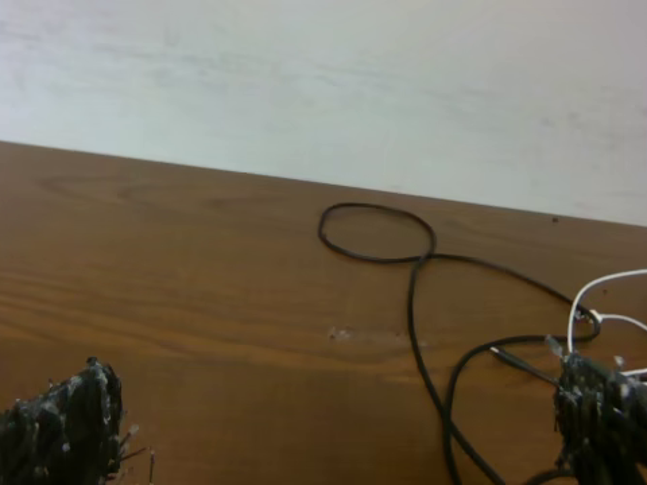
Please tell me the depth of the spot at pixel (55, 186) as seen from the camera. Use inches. approximately 20.0 in
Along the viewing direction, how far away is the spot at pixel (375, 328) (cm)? approximately 36.9 cm
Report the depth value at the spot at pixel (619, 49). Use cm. approximately 52.4 cm
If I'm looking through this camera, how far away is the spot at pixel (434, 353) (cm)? approximately 35.1 cm
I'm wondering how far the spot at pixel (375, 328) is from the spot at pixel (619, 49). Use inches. approximately 18.5 in
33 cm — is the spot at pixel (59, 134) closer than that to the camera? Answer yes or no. no
